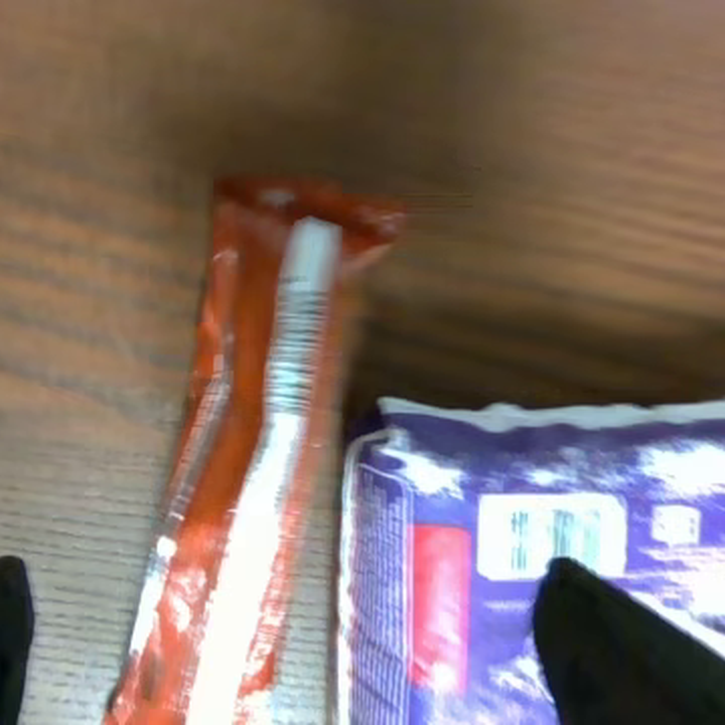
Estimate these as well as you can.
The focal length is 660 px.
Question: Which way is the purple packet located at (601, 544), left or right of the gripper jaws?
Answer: Right.

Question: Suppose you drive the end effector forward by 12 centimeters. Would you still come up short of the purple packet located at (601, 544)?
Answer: No.

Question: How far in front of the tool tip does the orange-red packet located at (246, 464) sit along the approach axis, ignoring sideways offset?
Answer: 0.071 meters.

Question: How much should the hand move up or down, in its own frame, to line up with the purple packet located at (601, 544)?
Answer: 0.032 meters down.

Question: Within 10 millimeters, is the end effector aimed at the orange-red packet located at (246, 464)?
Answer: No.

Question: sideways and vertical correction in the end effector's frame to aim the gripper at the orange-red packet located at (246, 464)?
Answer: 0.009 meters to the left, then 0.027 meters down.

